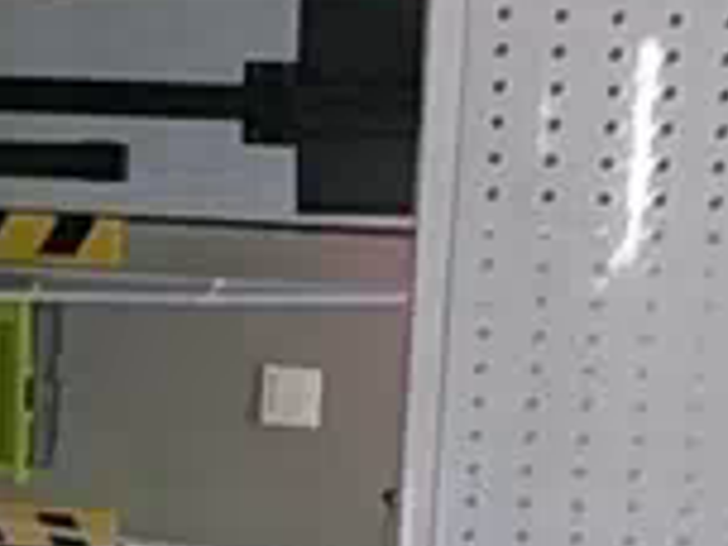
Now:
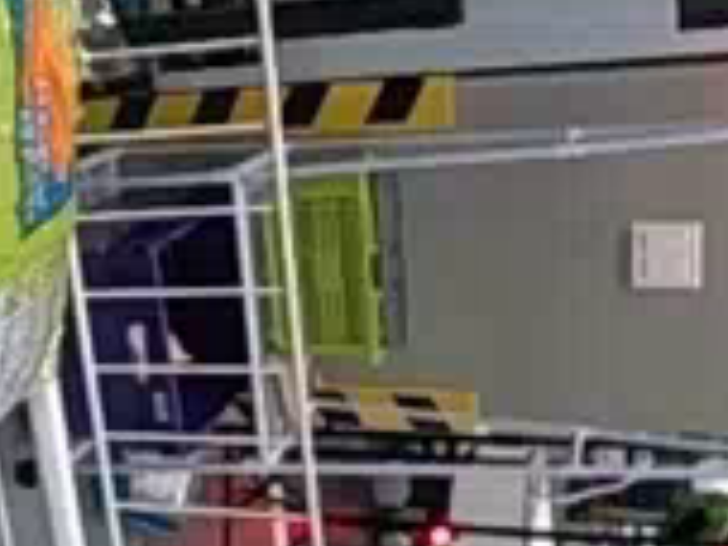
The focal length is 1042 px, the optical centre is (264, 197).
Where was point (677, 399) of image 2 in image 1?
[290, 526]
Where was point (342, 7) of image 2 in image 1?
[20, 152]
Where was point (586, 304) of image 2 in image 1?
[220, 435]
